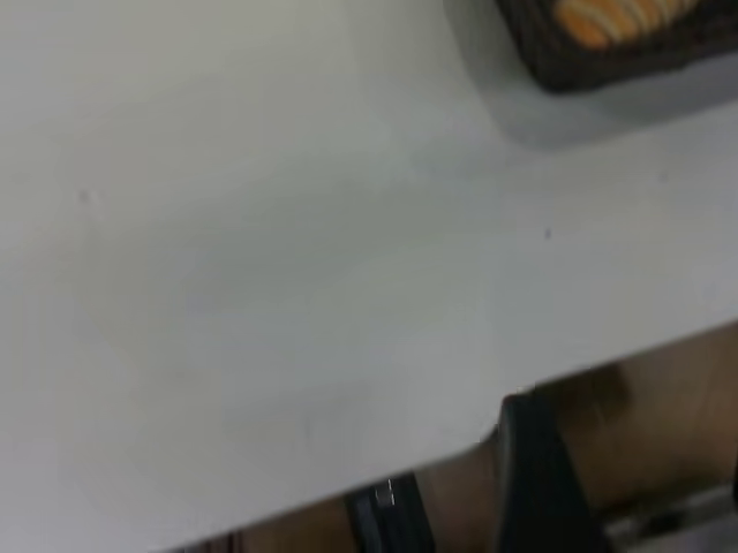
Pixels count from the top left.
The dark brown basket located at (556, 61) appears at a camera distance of 41.4 cm.
